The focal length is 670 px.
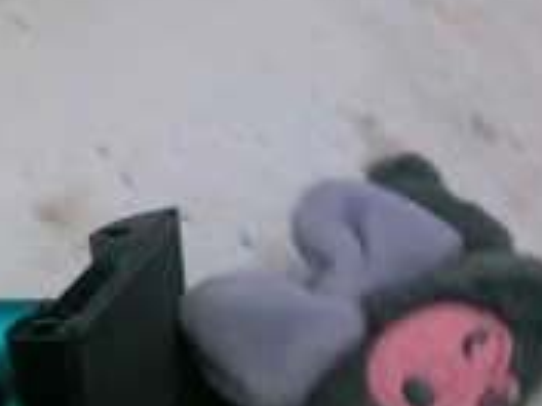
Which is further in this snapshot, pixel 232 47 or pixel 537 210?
pixel 232 47

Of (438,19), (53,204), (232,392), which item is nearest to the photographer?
(232,392)

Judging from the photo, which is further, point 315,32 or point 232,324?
point 315,32

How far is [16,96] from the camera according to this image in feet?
0.536

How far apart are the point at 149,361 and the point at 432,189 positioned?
85 mm

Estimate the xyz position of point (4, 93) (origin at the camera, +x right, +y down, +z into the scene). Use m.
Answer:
(-0.060, -0.025, 0.163)

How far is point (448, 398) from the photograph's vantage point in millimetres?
78

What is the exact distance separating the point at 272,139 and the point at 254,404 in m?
0.089

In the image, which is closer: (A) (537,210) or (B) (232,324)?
(B) (232,324)

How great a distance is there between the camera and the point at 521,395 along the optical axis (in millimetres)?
77

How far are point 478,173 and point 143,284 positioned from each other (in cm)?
10.7

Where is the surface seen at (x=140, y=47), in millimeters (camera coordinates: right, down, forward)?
(-32, -39, 178)

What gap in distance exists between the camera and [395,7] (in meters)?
0.201

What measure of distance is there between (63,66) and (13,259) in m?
0.055

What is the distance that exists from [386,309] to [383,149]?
8.4cm

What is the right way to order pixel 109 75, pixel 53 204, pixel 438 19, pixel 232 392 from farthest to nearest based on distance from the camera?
pixel 438 19 > pixel 109 75 > pixel 53 204 > pixel 232 392

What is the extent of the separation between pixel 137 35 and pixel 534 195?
0.110 metres

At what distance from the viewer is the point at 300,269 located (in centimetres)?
14.4

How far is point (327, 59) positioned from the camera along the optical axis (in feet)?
0.602

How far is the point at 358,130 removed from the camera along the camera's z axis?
170 millimetres

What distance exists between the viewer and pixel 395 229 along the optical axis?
0.345 feet

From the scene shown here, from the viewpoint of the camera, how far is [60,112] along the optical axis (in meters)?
0.162

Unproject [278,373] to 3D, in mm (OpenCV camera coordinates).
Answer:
(1, 22, 86)
